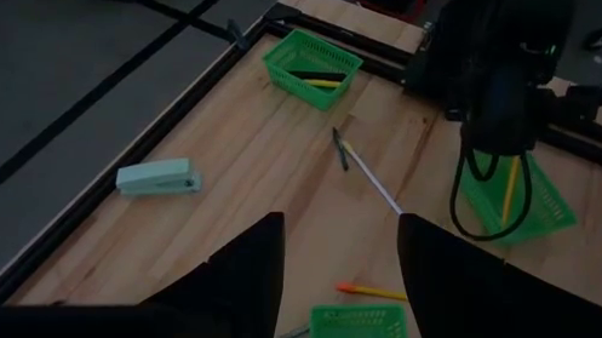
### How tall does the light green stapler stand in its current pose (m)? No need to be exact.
0.05

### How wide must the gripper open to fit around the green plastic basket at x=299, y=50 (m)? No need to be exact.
0.16

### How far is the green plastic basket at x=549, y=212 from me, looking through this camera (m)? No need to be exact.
0.58

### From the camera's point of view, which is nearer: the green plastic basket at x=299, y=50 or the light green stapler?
light green stapler

